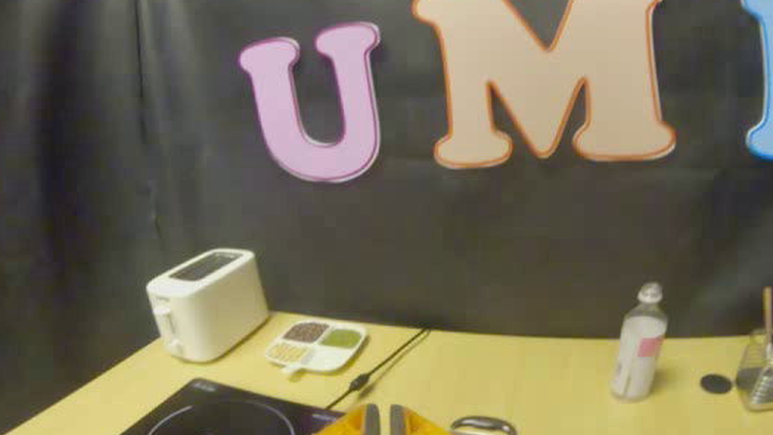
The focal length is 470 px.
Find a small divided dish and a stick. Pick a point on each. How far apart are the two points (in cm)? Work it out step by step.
Small divided dish: at (316, 345), depth: about 78.4 cm
Stick: at (767, 310), depth: about 51.1 cm
Difference across the image: about 68.2 cm
Depth difference = 78.4 - 51.1 = 27.3 cm
Straight-line distance = sqrt(difference across the image^2 + depth difference^2) = sqrt(68.2^2 + 27.3^2) = 73.5 cm
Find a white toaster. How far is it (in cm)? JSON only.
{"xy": [205, 301], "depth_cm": 76.3}
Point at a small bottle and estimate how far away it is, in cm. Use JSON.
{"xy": [640, 344], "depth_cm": 54.8}
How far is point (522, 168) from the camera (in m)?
0.72
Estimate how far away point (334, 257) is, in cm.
90.0
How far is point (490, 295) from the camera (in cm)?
80.0
